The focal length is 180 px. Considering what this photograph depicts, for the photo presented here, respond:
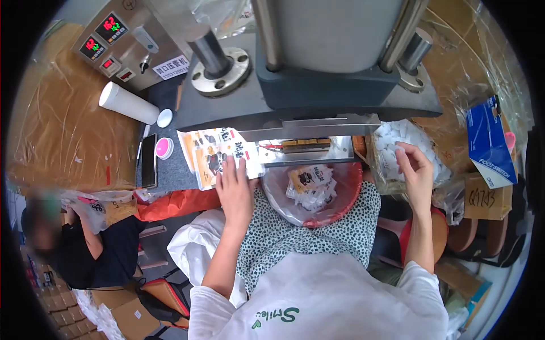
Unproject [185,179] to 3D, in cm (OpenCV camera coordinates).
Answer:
(-22.3, 2.3, 40.1)

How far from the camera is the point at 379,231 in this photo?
863 millimetres

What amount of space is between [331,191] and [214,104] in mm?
650

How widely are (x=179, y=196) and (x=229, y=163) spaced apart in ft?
1.14

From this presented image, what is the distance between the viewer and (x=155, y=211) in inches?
23.30

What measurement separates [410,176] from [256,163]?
1.022ft

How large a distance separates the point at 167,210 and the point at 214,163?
0.35 metres

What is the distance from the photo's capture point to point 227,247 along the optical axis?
32.4 centimetres

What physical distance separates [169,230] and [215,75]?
1383 millimetres

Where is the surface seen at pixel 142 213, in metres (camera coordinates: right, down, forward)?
(-0.604, 0.196, 0.619)

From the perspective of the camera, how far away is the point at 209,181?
1.282ft

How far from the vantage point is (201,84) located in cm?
12.0

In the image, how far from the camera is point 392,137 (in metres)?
0.31

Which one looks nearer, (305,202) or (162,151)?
(162,151)

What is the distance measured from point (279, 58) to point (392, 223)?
834 millimetres

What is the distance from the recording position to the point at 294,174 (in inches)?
27.59

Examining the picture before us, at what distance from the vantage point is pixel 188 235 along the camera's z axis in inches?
22.19

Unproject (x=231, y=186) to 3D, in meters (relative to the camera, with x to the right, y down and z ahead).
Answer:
(-0.088, 0.034, 0.362)

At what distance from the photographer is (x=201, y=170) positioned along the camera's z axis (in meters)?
0.39
